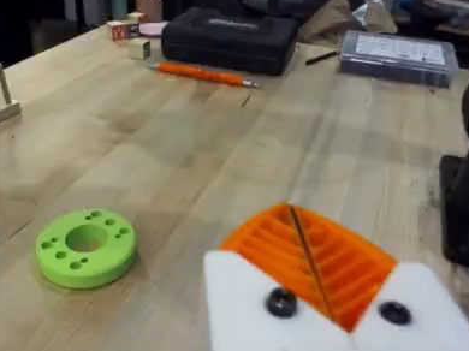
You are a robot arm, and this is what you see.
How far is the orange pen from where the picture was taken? about 76.8 centimetres
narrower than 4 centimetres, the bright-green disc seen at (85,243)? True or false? false
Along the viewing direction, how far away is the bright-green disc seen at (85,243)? about 41.0 centimetres
